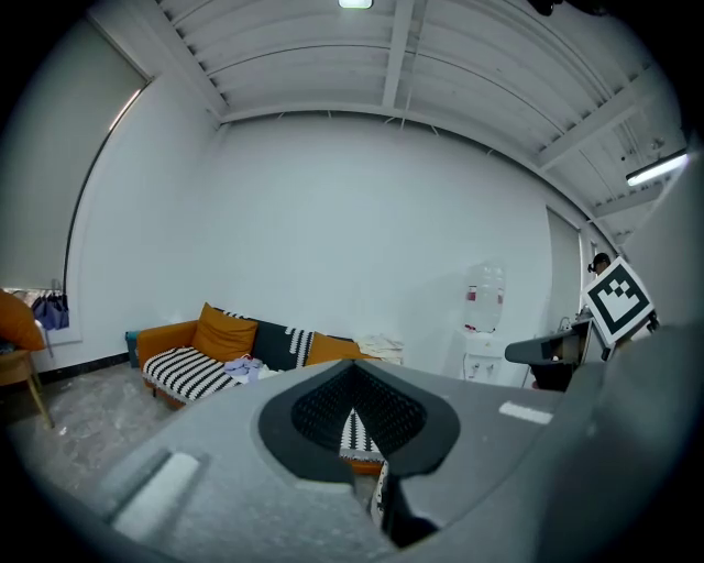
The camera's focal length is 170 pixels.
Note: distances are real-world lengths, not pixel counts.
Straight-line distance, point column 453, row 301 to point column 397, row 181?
1.07m.
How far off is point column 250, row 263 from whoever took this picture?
1.22m.
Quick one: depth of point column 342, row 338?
1.16m.
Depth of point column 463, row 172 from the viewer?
1.23m.
